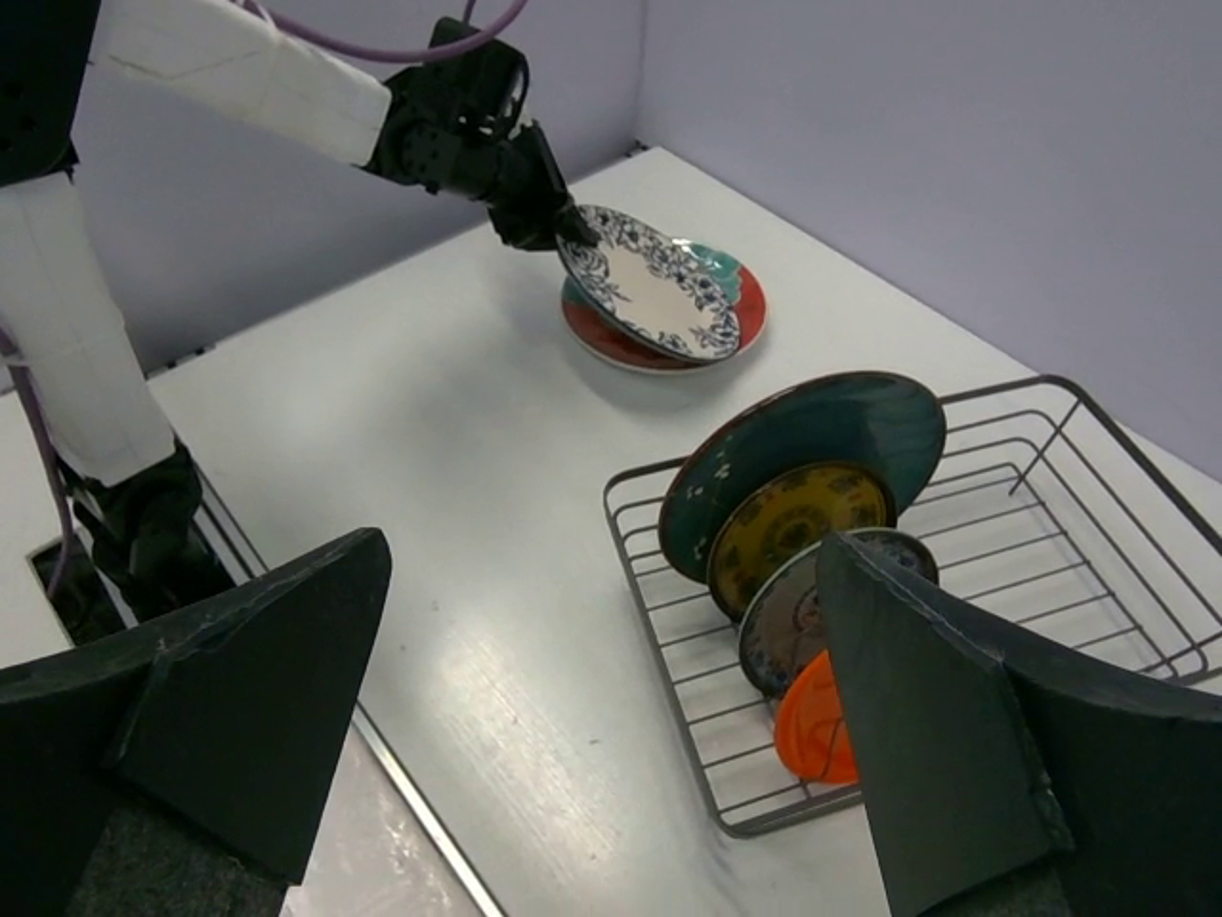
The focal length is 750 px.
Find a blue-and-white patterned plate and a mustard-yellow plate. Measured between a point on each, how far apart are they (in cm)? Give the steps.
Blue-and-white patterned plate: pixel (652, 285), depth: about 75.8 cm
Mustard-yellow plate: pixel (812, 501), depth: about 52.2 cm
Offset across the image: about 22.8 cm
Depth offset = 75.8 - 52.2 = 23.6 cm
Straight-line distance = sqrt(offset across the image^2 + depth offset^2) = sqrt(22.8^2 + 23.6^2) = 32.8 cm
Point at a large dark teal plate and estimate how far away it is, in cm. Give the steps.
Pixel: (881, 421)
Edge pixels: (661, 515), (944, 414)
Apparent size = sqrt((944 - 661)^2 + (515 - 414)^2) = 300 px
True size: about 20.1 cm
Distance = focal length * true size / apparent size = 750 * 20.1 / 300 = 50.3 cm
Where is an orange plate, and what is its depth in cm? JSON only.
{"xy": [812, 730], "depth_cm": 46.4}
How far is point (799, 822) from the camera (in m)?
0.490
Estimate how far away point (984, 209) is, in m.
0.727
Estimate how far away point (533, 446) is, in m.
0.687
